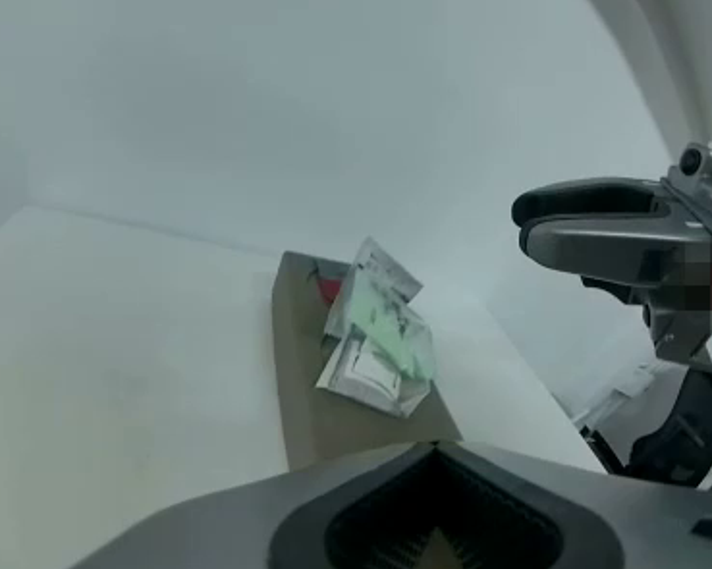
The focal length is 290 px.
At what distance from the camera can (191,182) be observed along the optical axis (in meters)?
0.349

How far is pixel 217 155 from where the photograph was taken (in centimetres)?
33.7

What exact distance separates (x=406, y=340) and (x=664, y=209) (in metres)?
0.199

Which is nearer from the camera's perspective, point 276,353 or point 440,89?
point 276,353

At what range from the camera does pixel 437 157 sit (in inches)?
15.11

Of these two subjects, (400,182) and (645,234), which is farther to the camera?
(400,182)

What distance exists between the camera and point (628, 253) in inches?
3.96

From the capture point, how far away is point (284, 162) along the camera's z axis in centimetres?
35.9

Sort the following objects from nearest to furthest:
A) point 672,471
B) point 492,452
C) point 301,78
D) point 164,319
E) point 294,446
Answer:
1. point 492,452
2. point 294,446
3. point 164,319
4. point 301,78
5. point 672,471

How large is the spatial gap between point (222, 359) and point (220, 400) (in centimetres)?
4.2

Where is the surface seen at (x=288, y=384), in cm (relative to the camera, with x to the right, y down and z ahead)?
(-5.5, 7.8, 22.6)

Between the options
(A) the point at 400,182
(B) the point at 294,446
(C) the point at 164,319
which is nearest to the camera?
(B) the point at 294,446

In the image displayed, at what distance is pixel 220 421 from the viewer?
0.218 m

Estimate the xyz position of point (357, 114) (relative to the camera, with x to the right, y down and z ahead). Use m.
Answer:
(-0.005, -0.207, 0.337)

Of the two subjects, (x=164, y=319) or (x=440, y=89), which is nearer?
(x=164, y=319)

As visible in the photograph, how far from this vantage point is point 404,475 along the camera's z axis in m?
0.080

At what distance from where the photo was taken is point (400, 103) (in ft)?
1.093

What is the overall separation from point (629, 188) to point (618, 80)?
1.407ft

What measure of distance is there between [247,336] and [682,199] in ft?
1.209

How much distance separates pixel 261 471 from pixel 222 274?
0.763 ft

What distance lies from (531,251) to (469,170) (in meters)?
0.321

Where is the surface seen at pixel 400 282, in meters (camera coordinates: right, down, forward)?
(0.040, -0.002, 0.265)

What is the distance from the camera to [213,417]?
218 millimetres
